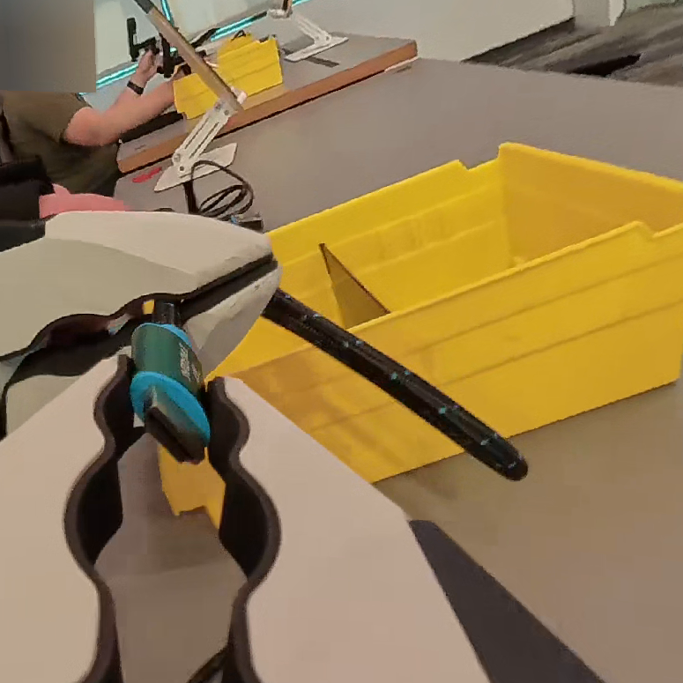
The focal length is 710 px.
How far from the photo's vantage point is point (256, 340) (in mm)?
571

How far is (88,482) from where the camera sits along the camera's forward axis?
0.302 feet

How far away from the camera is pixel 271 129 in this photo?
1617mm

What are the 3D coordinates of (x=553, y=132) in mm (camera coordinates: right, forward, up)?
(223, 958, 230)

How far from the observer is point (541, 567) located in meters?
0.335

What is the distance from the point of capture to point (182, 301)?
0.179m

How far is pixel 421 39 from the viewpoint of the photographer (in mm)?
5149

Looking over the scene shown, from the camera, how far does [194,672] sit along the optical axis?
30.8cm

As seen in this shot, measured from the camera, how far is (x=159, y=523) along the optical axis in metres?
0.420

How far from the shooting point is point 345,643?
74 millimetres
